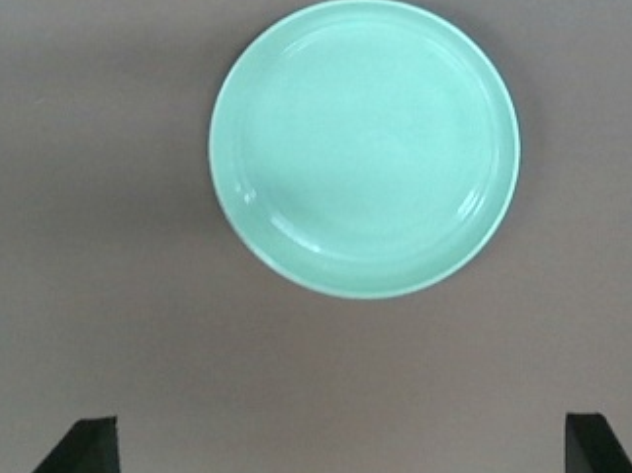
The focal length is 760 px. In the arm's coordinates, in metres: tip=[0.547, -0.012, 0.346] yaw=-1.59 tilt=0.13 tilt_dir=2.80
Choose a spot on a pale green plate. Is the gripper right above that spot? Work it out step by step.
Pale green plate: at (362, 131)
Where the gripper would land: (392, 118)
Error right in the image: about -0.019 m
Error up in the image: about -0.009 m
Image right, in the arm's axes = (cos(yaw), sin(yaw)) = (cos(-1.59), sin(-1.59)) = (-0.019, -1.000)
Image up, in the arm's axes = (-sin(yaw), cos(yaw)) = (1.000, -0.019)
Move = error right * image right + error up * image up = -0.019 * (-0.019, -1.000) + (-0.009) * (1.000, -0.019) = (-0.009, 0.019) m
Goal = tip + move = (0.547, -0.012) + (-0.009, 0.019) = (0.538, 0.007) m
Length of the move = sqrt((-0.009)^2 + 0.019^2) = 0.021 m
Lined up (within 0.02 m)? 0.021 >= 0.02, so no
